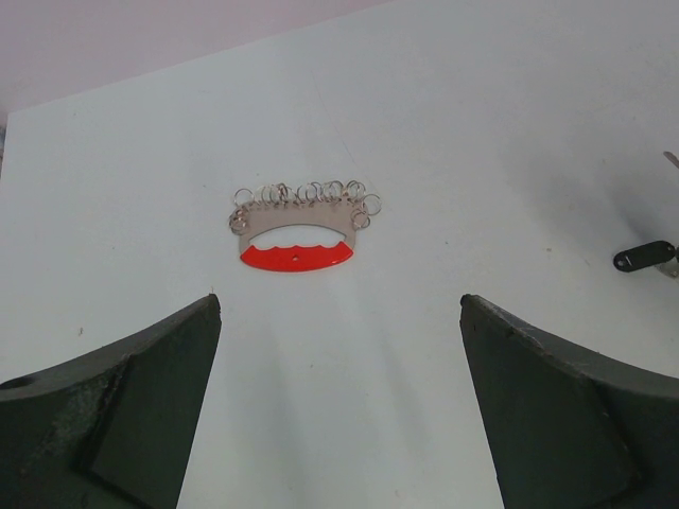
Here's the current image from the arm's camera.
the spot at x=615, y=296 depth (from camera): 38 cm
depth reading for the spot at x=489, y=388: 12 cm
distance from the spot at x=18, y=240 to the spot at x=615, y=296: 64 cm
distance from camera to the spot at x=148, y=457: 10 cm
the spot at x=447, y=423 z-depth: 34 cm
